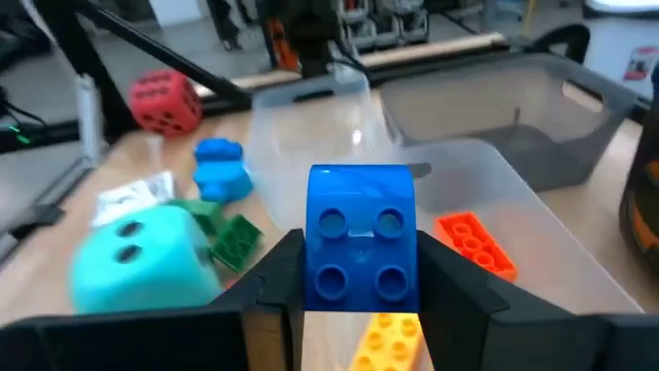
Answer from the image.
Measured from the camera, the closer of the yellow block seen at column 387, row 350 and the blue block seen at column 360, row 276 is the blue block.
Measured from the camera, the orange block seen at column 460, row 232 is 258 mm away.
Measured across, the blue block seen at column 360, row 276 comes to 30 mm.
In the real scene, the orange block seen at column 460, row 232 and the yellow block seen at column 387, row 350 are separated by 111 mm, point to point.
